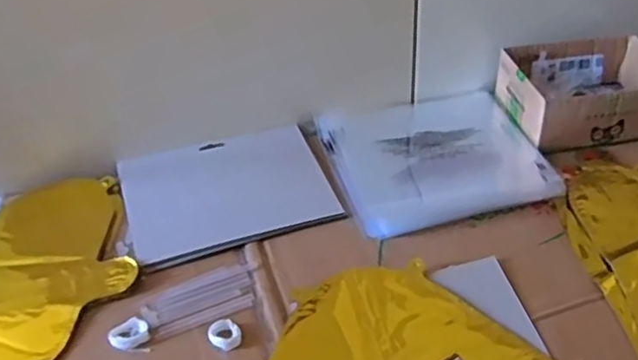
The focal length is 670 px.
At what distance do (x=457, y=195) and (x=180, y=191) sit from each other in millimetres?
284

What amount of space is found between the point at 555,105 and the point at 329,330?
35.2 centimetres

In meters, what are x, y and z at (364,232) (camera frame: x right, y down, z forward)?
(0.046, 0.053, 0.657)

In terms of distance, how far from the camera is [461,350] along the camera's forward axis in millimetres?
532

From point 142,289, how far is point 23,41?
0.250m

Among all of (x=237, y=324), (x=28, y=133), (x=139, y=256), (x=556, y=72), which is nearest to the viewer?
(x=237, y=324)

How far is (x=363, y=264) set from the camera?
2.060 ft

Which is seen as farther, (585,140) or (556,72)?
(556,72)

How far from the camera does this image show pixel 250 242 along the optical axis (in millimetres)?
654

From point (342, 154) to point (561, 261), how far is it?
0.865ft

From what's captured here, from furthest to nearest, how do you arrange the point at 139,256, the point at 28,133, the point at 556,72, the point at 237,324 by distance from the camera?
the point at 556,72 → the point at 28,133 → the point at 139,256 → the point at 237,324

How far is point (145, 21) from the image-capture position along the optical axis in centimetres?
68.3

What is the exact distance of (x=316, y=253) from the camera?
2.099ft

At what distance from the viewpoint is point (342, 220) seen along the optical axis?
0.672 metres

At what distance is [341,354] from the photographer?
21.36 inches

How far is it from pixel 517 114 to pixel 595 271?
0.800ft

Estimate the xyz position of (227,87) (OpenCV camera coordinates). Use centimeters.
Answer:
(-9.2, -9.6, 73.7)

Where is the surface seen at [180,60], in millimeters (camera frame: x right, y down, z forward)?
(-134, -118, 713)

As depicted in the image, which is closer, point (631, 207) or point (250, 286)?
point (250, 286)

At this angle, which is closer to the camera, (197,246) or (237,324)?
(237,324)

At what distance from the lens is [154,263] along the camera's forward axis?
63.9 cm

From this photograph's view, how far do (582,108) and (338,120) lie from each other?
0.905 feet

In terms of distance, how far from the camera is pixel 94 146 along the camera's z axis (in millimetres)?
740
